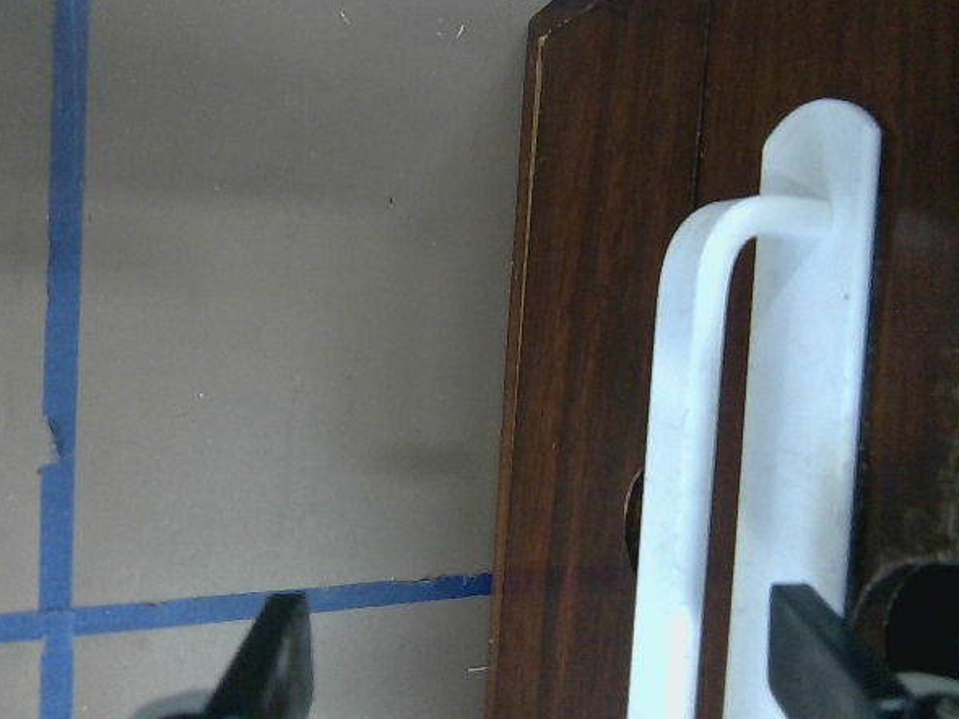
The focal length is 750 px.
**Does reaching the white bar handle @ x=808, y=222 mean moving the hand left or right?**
right

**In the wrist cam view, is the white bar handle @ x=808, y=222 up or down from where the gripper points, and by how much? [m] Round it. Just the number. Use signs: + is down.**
-0.08

